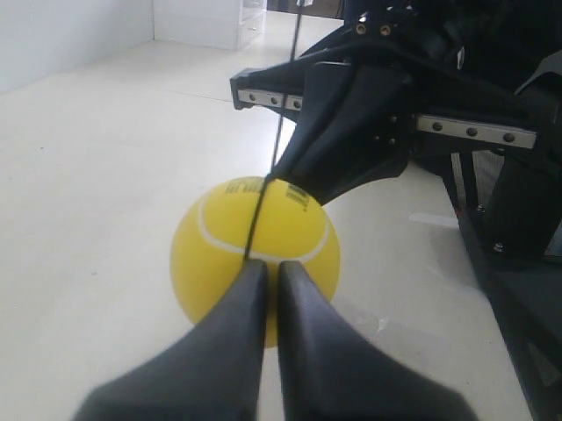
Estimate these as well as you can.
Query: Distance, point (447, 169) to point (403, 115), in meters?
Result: Somewhere around 0.395 meters.
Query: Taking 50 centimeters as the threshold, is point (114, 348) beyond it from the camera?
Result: nope
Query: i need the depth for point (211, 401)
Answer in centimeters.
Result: Looks like 5.2 centimeters.
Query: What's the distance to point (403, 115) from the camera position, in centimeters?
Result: It's about 20.0 centimeters away.
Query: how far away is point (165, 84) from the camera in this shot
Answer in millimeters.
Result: Estimated at 795 millimeters.
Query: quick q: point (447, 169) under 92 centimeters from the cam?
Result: yep
